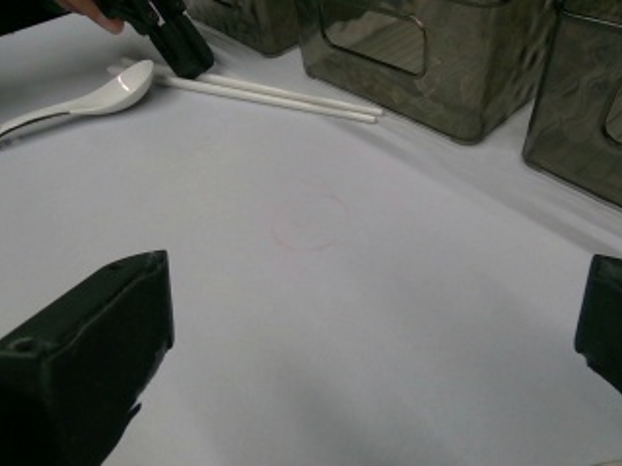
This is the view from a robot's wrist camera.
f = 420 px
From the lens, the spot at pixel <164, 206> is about 0.238 m away.
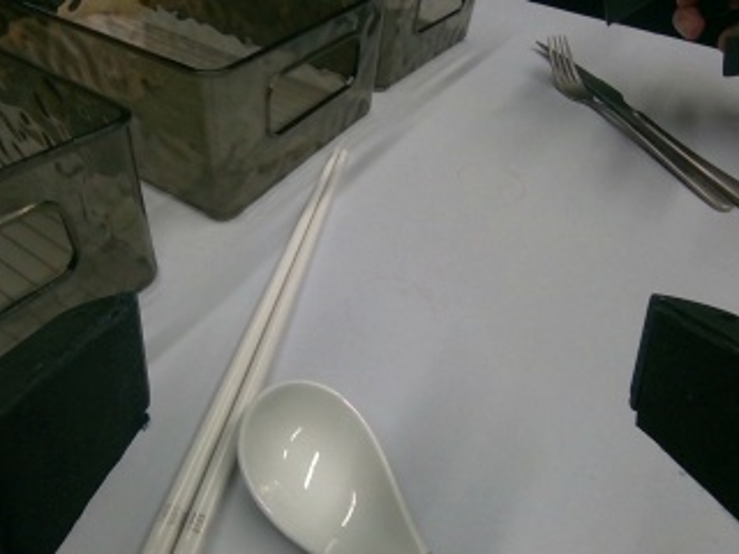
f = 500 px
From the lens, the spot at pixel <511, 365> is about 0.209 m away.
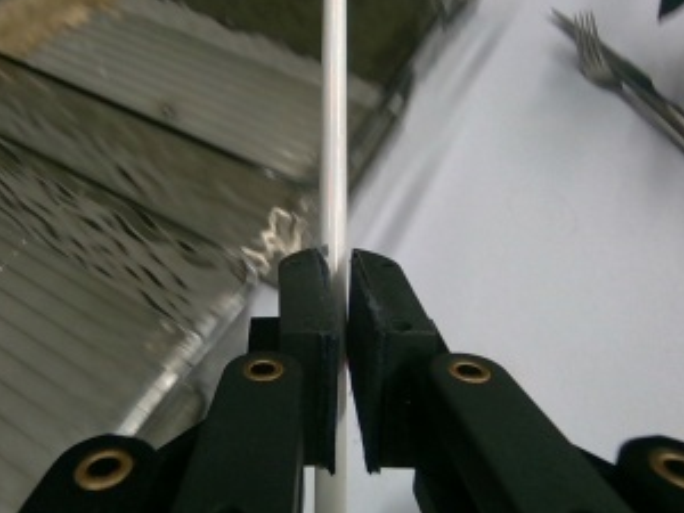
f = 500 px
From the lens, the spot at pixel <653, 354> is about 0.252 m away.
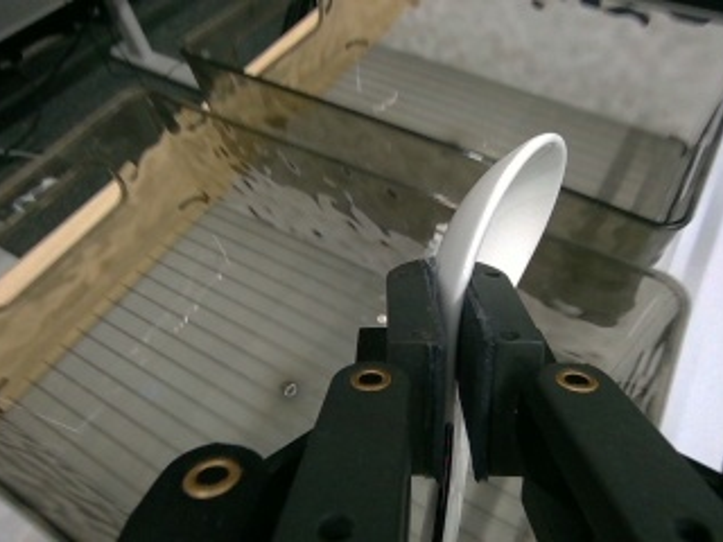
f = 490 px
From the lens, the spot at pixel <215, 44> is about 0.295 m away.
